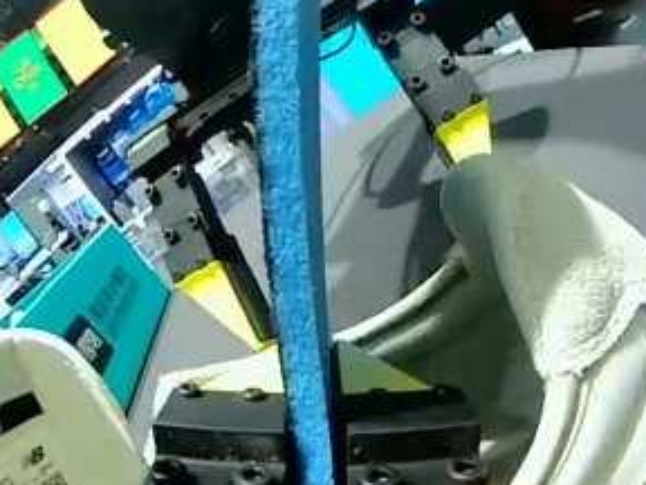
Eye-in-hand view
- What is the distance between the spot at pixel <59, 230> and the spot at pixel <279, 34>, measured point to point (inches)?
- 242.0 inches
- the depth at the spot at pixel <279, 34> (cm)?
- 6.2 centimeters
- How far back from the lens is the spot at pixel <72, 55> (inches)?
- 199.6 inches
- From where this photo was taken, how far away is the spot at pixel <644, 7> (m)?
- 2.127 meters
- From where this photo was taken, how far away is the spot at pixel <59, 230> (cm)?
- 527.0 centimeters
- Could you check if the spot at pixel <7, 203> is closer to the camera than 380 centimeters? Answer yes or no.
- No
